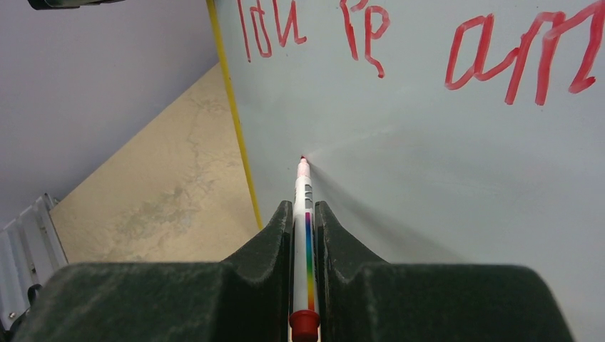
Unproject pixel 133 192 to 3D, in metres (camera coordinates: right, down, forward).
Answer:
(-0.255, 0.025, 0.450)

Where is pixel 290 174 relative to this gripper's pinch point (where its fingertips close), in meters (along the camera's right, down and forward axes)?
(-0.012, -0.026, 0.085)

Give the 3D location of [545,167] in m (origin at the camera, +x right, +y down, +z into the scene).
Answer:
(0.098, -0.003, 0.127)

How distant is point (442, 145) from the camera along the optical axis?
0.150 meters

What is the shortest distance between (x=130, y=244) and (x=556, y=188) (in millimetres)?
434

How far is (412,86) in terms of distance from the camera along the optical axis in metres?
0.145

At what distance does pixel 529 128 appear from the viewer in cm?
12.3

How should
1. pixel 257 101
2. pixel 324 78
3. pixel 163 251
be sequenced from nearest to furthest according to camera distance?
pixel 324 78 → pixel 257 101 → pixel 163 251

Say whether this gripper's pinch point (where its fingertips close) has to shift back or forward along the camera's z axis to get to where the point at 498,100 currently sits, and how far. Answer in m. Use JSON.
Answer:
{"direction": "back", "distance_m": 0.023}

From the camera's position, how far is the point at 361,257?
84mm

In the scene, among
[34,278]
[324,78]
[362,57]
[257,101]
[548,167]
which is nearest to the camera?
[548,167]

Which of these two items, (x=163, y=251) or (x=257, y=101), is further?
(x=163, y=251)

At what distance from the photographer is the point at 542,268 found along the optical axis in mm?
149

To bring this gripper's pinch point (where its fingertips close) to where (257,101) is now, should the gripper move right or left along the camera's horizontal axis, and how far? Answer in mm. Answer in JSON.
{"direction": "left", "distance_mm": 33}

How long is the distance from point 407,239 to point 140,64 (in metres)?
0.512

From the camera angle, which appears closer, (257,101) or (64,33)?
(257,101)

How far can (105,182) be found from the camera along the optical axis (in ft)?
1.584

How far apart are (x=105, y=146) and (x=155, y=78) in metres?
0.145

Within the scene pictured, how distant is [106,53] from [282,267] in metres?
0.530

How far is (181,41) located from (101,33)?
121 mm

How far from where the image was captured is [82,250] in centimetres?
41.7

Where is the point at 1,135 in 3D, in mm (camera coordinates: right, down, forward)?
(-427, -55, 426)

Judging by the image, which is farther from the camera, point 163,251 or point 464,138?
point 163,251

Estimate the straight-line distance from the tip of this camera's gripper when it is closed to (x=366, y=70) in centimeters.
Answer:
8.5

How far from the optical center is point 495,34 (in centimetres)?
11.5

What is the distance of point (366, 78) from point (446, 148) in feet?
0.172

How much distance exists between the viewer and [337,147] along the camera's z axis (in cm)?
19.2
